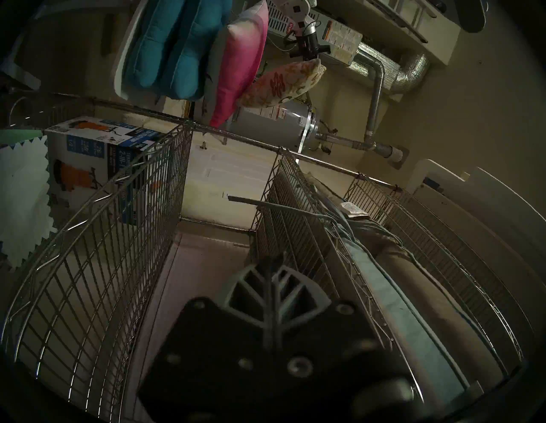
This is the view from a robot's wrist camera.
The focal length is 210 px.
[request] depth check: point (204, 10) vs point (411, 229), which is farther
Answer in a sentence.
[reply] Point (411, 229) is further.
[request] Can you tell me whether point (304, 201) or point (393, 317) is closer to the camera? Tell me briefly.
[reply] Closer: point (393, 317)
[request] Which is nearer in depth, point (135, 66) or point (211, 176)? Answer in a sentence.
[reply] The closer one is point (135, 66).
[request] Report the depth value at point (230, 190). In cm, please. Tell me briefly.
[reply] Approximately 143.0 cm.
